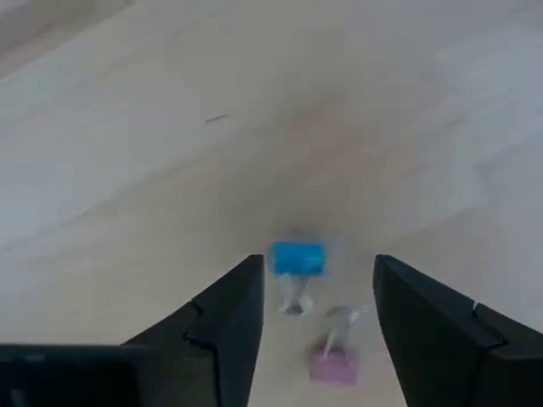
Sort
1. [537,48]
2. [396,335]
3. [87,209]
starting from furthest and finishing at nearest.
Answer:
[87,209] → [537,48] → [396,335]

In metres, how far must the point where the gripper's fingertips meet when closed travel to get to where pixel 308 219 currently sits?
0.020

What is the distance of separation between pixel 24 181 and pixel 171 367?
0.120 metres

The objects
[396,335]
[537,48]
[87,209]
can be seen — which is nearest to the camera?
[396,335]

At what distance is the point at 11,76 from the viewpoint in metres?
0.119

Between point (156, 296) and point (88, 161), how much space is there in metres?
0.053

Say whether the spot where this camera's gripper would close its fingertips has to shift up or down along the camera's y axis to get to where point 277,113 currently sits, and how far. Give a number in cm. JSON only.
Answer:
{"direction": "up", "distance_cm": 4.8}

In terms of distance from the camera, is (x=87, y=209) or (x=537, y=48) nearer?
(x=537, y=48)

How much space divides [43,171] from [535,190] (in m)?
0.163

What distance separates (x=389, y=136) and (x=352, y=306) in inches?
2.37

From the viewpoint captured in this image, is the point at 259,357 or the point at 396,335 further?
the point at 259,357

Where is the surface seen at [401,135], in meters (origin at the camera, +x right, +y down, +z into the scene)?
(0.040, -0.021, 0.114)

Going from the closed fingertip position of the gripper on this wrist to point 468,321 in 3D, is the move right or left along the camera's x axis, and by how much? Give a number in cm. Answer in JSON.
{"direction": "right", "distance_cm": 2.4}

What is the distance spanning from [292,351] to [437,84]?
0.339 feet

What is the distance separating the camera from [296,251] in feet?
0.390

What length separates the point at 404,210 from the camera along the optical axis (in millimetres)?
119

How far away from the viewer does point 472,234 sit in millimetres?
119

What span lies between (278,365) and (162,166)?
0.085m

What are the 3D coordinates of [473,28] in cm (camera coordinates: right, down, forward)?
(5.9, -5.1, 10.5)

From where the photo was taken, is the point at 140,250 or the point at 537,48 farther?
the point at 140,250

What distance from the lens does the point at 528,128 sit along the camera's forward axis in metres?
0.110

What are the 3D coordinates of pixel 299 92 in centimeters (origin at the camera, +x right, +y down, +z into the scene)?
(0.9, -3.4, 11.3)

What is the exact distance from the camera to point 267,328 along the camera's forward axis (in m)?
0.134

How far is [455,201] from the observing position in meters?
0.117

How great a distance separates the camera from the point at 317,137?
11.6 centimetres

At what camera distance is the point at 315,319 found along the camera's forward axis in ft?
0.431

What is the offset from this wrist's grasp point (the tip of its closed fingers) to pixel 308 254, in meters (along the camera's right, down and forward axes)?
(0.000, -0.004, 0.009)
